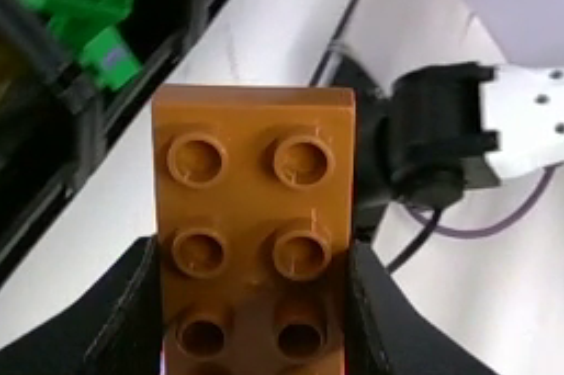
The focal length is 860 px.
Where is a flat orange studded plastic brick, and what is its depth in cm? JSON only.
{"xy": [253, 172], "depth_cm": 13.1}
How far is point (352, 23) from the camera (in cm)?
71.8
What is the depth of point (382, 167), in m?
0.589
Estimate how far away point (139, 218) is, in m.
0.520
